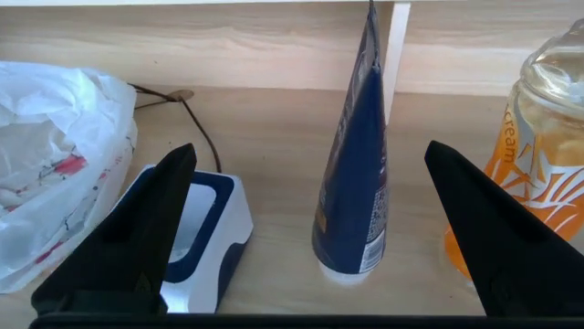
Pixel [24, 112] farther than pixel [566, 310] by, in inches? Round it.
14

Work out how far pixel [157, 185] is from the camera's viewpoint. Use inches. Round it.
4

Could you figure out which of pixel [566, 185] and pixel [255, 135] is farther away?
pixel [255, 135]

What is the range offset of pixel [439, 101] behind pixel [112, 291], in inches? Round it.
15

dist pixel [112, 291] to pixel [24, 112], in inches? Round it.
19

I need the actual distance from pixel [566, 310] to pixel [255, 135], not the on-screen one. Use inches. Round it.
15

